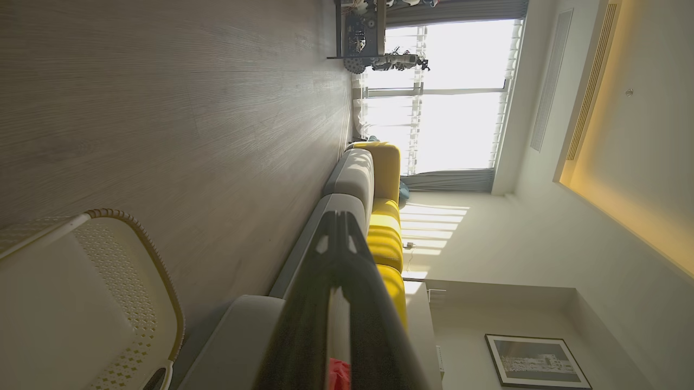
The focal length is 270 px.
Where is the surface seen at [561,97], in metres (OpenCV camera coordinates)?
(2.694, -1.118, 3.179)

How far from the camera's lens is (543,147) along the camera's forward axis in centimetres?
355.8

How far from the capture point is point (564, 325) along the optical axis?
7.925 ft

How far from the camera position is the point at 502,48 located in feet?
11.839

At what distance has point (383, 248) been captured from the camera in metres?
2.276

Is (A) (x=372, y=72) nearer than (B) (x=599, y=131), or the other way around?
(B) (x=599, y=131)

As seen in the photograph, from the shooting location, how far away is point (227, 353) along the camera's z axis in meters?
0.548

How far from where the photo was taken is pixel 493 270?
2.619m

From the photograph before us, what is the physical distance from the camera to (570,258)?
9.366ft

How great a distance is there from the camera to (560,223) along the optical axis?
3166 mm

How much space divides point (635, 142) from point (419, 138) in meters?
2.392

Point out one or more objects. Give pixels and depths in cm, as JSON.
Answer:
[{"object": "basket", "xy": [81, 303], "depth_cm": 37.0}]

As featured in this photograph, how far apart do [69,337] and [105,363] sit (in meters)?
0.079

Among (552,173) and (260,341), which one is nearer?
(260,341)

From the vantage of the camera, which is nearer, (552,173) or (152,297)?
(152,297)

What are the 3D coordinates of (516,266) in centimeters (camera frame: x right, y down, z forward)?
(176.9, 81.9, 267.3)

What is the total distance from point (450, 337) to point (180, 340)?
2.432 metres

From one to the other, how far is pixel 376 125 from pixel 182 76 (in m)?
3.600
